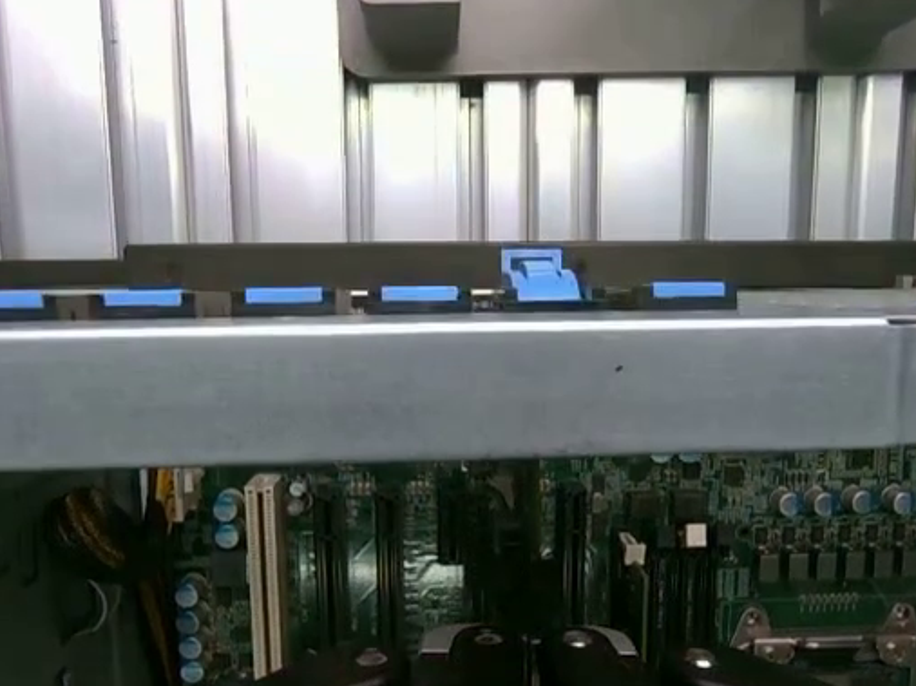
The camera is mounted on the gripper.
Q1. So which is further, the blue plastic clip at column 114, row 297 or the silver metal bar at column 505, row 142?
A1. the silver metal bar

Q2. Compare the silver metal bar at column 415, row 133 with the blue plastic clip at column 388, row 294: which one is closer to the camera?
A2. the blue plastic clip

